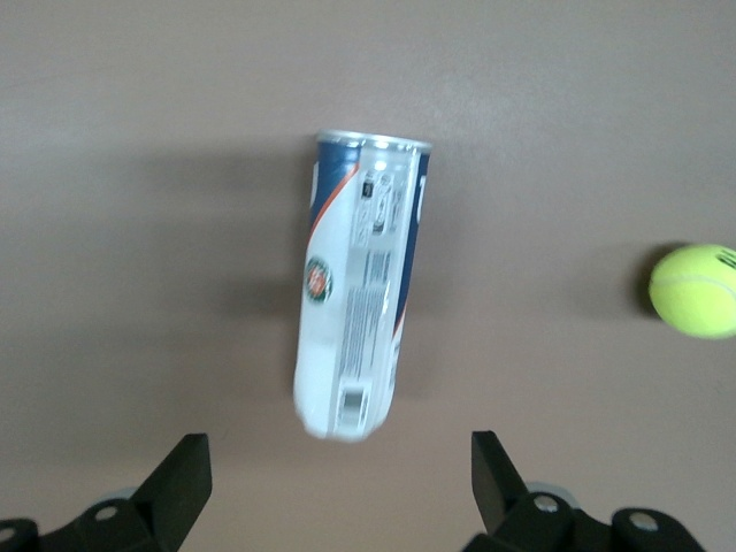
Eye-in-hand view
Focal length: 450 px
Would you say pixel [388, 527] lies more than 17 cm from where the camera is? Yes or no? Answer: yes
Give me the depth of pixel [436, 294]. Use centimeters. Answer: 35.4 cm
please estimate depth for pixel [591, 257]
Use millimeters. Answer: 345 mm
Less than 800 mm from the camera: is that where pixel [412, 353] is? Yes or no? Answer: yes
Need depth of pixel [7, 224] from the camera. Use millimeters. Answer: 339 mm
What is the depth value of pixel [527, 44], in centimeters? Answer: 30.3 cm
